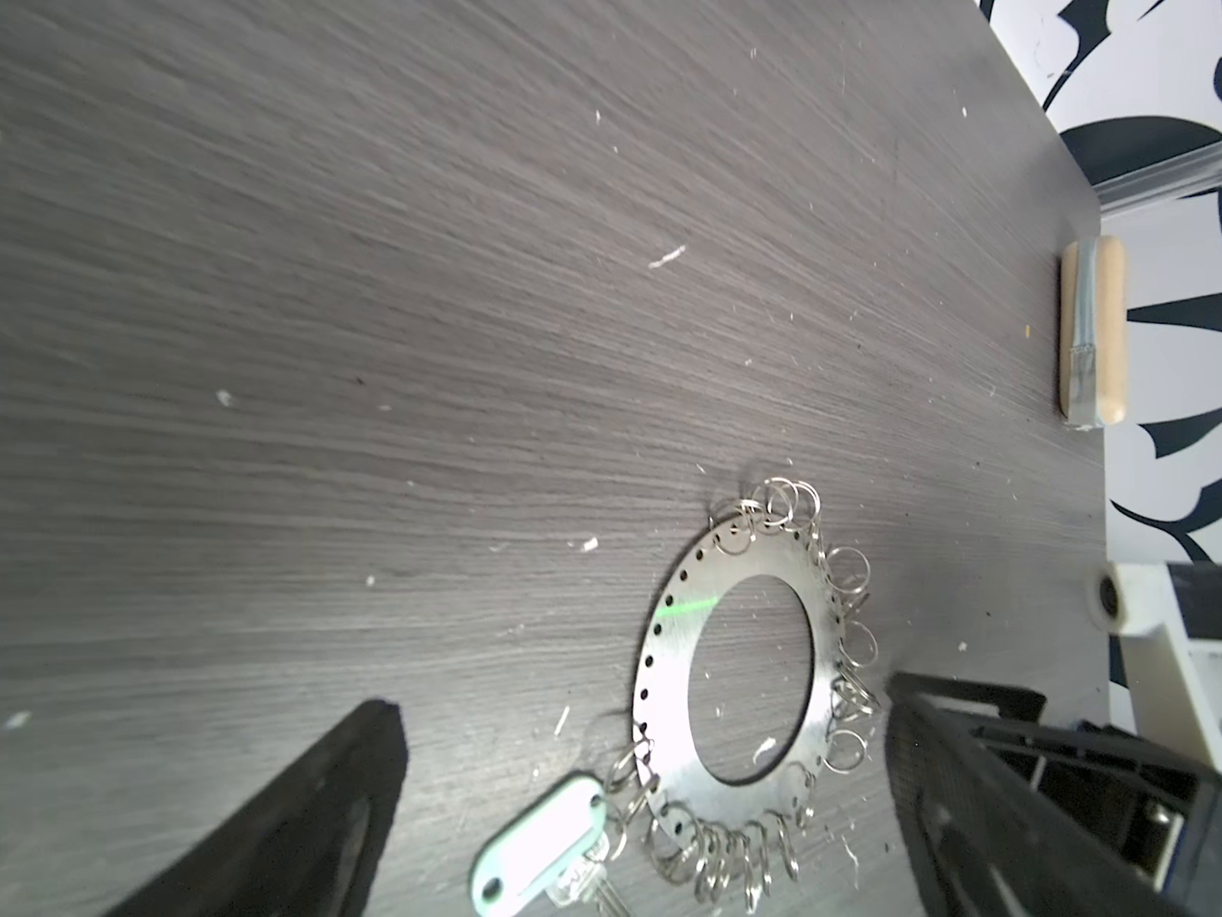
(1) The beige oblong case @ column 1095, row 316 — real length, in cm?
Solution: 17.9cm.
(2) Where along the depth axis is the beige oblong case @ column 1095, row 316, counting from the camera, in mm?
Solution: 494mm.
